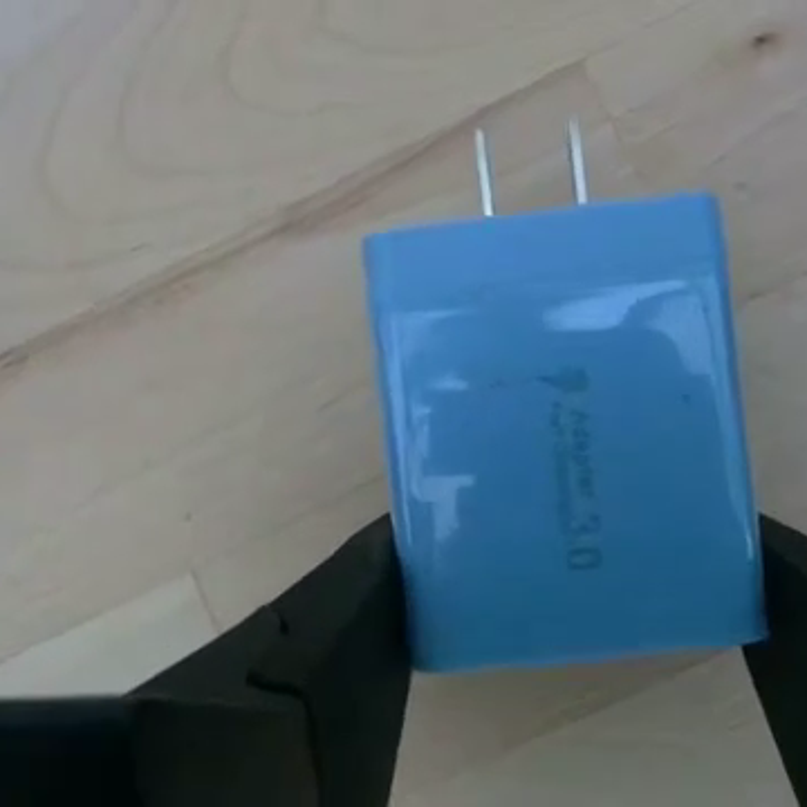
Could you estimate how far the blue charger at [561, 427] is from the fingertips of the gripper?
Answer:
0.028 m
